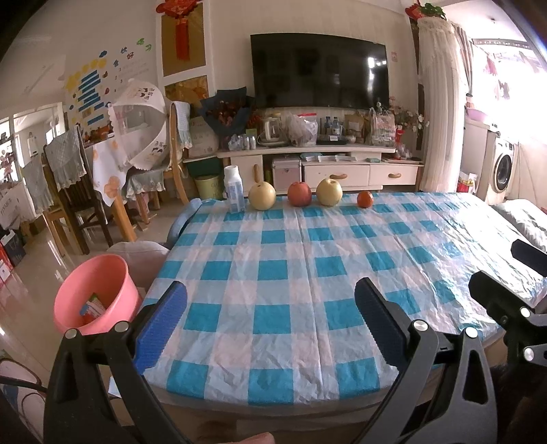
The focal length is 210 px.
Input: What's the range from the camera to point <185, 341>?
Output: Approximately 26.1 cm.
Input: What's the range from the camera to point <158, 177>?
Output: Approximately 136.8 cm.
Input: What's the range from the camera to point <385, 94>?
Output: Approximately 143.7 cm.
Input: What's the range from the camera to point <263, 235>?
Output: Approximately 50.3 cm.
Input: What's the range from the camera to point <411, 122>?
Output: Approximately 143.7 cm.
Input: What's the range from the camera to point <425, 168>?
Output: Approximately 151.1 cm.
